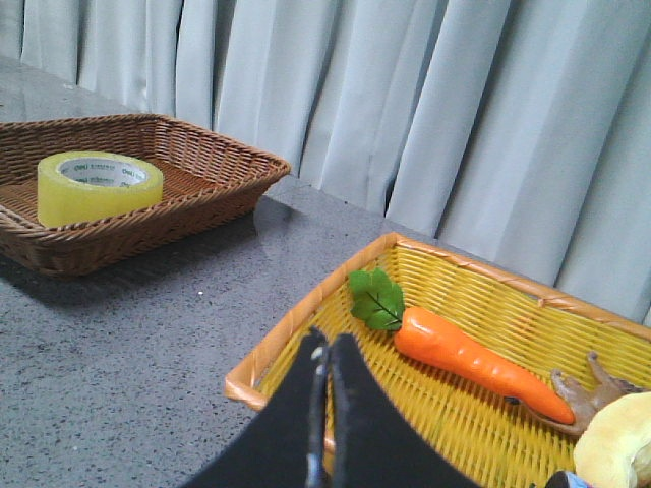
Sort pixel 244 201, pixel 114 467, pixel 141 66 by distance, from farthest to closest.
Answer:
pixel 141 66, pixel 244 201, pixel 114 467

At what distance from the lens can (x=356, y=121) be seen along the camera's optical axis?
678mm

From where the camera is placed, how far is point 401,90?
647 mm

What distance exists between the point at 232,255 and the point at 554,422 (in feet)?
1.06

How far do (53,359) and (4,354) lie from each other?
0.03m

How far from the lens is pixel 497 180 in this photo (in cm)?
63.7

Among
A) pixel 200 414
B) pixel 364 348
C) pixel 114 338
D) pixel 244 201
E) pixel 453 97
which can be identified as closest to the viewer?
pixel 200 414

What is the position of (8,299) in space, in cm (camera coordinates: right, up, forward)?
(-24.0, -4.9, 37.6)

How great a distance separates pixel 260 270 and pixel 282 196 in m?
0.22

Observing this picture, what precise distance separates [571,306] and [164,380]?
0.34 meters

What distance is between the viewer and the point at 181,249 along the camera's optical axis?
50.1cm

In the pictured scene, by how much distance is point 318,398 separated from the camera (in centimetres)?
8.5

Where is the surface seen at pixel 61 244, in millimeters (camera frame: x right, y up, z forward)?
(-191, -8, 358)

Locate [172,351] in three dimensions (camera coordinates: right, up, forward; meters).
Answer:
(-0.115, -0.086, 0.366)

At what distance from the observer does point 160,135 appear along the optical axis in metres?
0.68

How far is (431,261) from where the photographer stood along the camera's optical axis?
1.568 ft

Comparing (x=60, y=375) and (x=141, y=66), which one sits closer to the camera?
(x=60, y=375)

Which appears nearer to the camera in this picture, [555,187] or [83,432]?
[83,432]

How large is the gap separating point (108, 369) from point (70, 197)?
0.17 m

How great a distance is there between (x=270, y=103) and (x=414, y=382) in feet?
1.68

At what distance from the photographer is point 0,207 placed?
14.37 inches

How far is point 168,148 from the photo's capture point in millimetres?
678

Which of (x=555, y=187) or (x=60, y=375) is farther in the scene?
(x=555, y=187)
